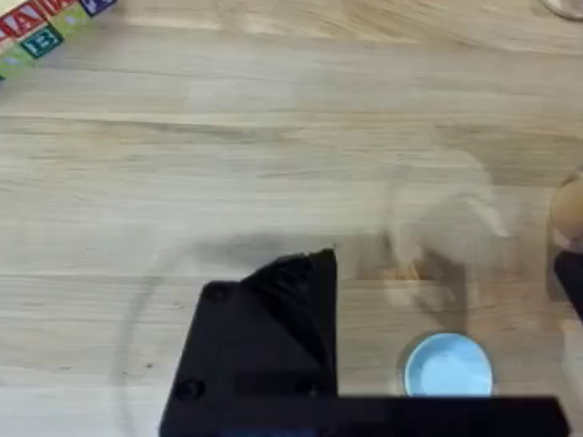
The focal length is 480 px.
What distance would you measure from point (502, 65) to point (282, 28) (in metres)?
0.220

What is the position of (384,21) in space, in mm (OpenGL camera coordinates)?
(91, 192, -469)

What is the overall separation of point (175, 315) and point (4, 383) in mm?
148

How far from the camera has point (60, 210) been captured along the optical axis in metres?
0.444

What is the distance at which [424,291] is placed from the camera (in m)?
0.437

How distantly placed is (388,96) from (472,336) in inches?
9.45

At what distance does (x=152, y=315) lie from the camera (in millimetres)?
433

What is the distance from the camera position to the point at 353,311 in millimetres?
434

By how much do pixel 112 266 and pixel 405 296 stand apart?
0.860 ft

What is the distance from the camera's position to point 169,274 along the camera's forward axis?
0.438m

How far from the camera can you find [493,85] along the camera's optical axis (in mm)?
462

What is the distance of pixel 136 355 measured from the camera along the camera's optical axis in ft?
1.408

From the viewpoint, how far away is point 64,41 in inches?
18.23

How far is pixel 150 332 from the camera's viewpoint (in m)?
0.431

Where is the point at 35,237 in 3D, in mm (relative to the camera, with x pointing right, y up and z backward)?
(-220, -16, -441)

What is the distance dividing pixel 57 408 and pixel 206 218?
20.0 cm

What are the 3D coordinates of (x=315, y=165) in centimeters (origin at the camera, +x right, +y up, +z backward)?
(2.3, 4.9, -45.1)

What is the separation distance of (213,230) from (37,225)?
0.489 feet
